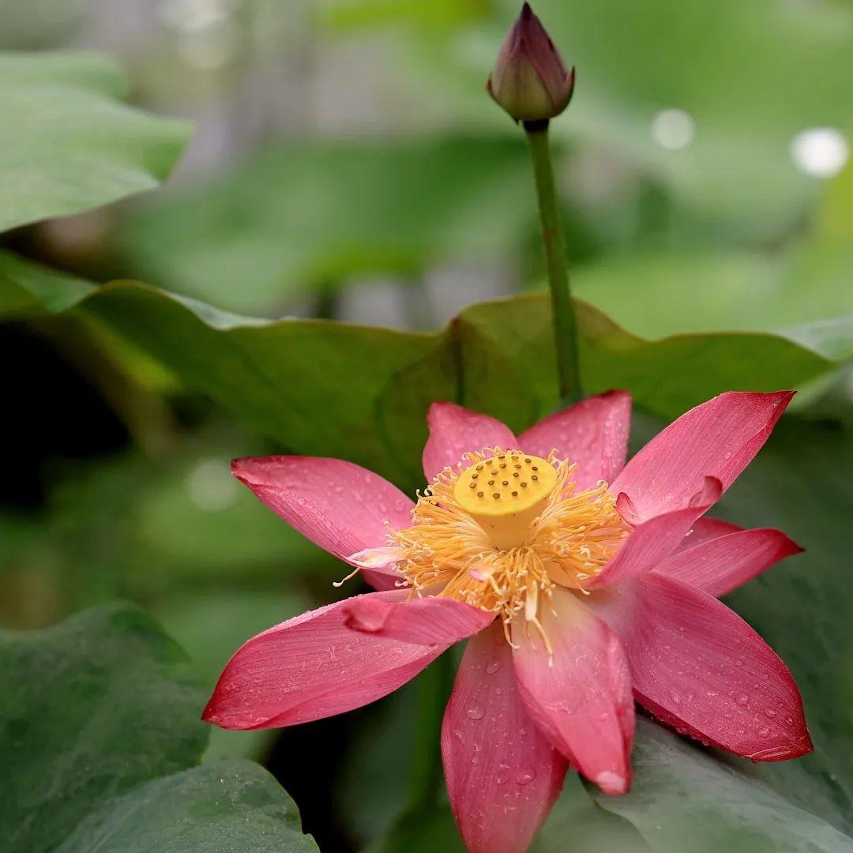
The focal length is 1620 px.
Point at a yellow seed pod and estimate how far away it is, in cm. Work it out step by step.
Location: (505, 494)
Opposite edges: (475, 519), (548, 462)
Span in pixels = sqrt((548 - 475)^2 + (519 - 462)^2) = 93 px
Real span: about 2.7 cm
Distance from the camera = focal length * real span / span in pixels = 1620 * 2.7 / 93 = 47.0 cm
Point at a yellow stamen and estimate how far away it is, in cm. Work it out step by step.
Location: (509, 535)
Opposite edges: (391, 543), (625, 523)
Span in pixels = sqrt((625 - 391)^2 + (543 - 523)^2) = 235 px
Real span: about 6.8 cm
Distance from the camera = focal length * real span / span in pixels = 1620 * 6.8 / 235 = 46.9 cm
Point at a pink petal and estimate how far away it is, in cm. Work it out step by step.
Location: (311, 670)
Opposite edges: (207, 703), (445, 647)
Span in pixels = sqrt((445 - 207)^2 + (703 - 647)^2) = 244 px
Real span: about 6.7 cm
Distance from the camera = focal length * real span / span in pixels = 1620 * 6.7 / 244 = 44.5 cm
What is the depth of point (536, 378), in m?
0.57
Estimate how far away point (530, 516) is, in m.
0.47
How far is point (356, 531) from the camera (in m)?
0.49
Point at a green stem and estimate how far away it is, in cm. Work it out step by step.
Location: (554, 265)
Opposite edges: (536, 122), (573, 401)
Span in pixels = sqrt((573 - 536)^2 + (401 - 122)^2) = 281 px
Real span: about 9.1 cm
Distance from the camera = focal length * real span / span in pixels = 1620 * 9.1 / 281 = 52.5 cm
